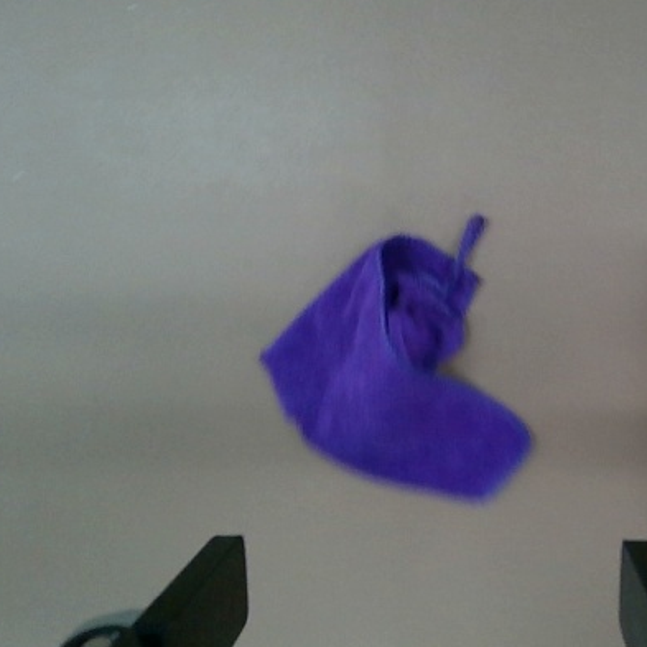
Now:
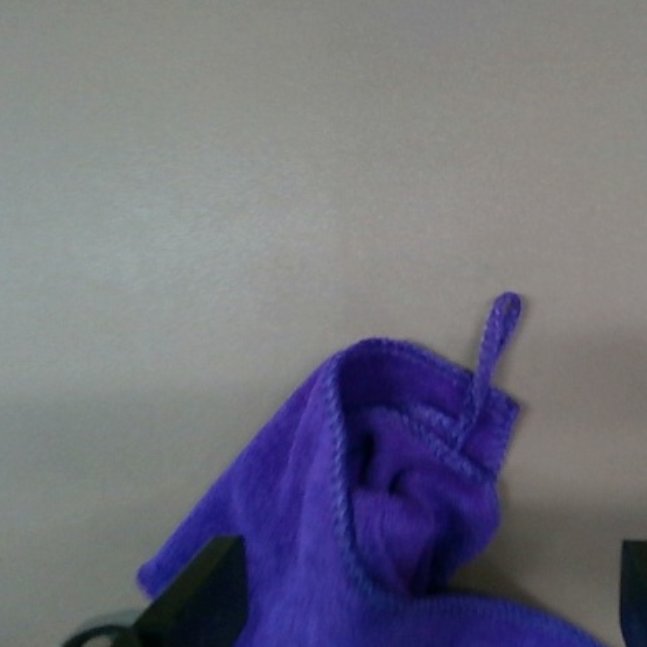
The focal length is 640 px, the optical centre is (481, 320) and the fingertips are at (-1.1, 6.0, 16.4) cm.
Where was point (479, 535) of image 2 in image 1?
[452, 347]
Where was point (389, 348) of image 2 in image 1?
[409, 241]
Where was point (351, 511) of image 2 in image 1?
[387, 321]
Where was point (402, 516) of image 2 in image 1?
[413, 328]
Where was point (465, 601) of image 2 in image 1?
[443, 379]
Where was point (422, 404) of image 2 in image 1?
[425, 272]
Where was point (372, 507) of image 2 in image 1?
[398, 321]
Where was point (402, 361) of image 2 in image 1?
[416, 248]
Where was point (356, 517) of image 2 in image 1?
[390, 325]
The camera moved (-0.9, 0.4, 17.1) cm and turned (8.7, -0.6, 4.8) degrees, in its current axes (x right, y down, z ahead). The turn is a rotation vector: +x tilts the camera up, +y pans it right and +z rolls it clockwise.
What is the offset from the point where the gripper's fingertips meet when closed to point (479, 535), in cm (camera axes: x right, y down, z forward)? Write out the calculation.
Match in image 1: (452, 347)
Lens distortion: small
Corrected for the turn = (452, 347) rotated by (-8.7, 0.6, -4.8) degrees = (465, 448)
Shift in y = 448 - 535 = -87 px
Pixels from centre = 448 - 320 = 128 px
Depth = (focal length · move down - pixels from centre · move ahead) / shift = (640 · 0.4 - 128 · 17.1) / (-87) = (256 - 2188.8) / (-87) = -1932.8 / (-87) = 22.2 cm
Right of the camera = (x - centre x) · depth / focal length = (479 - 481) · 22.2 / 640 = -0.1 cm
Down from the camera = (y - centre y) · depth / focal length = (535 - 320) · 22.2 / 640 = 7.5 cm
Offset = (right, down, depth) - fingertips = (-0.1, 7.5, 22.2) - (-1.1, 6.0, 16.4) = (1.0, 1.5, 5.8) cm
Between the fingers? no
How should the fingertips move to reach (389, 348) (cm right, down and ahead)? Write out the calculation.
Match in image 1: (409, 241)
Lens distortion: small, but the shift is too small to rely on once the turn is undone
Depth ≈ 21.1 cm
Right of the camera = (x - centre x) · depth / focal length = (389 - 481) · 21.1 / 640 = -3.0 cm
Down from the camera = (y - centre y) · depth / focal length = (348 - 320) · 21.1 / 640 = 0.9 cm
Offset = (right, down, depth) - fingertips = (-3.0, 0.9, 21.1) - (-1.1, 6.0, 16.4) = (-1.9, -5.1, 4.7) cm
Between the fingers? no
